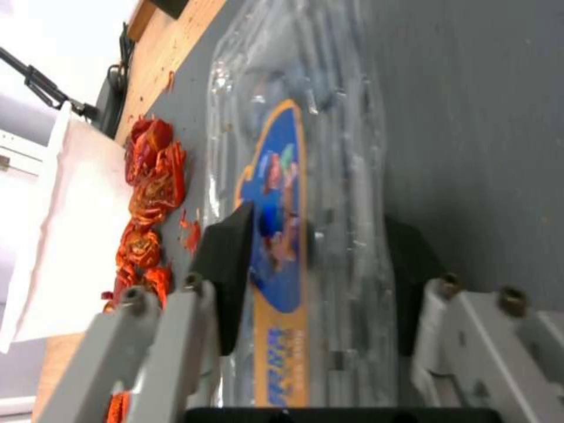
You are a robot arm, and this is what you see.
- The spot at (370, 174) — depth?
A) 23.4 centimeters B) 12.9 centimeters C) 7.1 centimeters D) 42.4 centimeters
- B
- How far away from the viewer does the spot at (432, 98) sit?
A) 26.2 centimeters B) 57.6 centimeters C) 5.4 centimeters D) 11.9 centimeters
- D
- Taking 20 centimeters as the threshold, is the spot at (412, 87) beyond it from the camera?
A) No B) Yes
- A
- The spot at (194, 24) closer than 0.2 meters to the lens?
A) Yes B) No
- B
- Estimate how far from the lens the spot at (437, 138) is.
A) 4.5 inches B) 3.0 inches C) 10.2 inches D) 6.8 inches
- A
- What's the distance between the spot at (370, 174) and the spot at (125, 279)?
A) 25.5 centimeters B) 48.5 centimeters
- A
